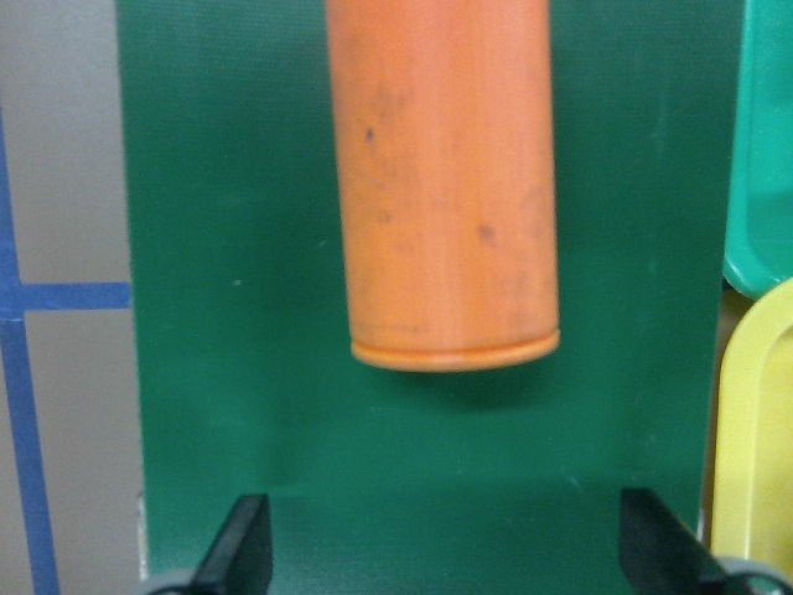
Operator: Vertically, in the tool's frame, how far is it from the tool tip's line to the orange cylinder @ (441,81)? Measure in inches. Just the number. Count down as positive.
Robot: -4.1
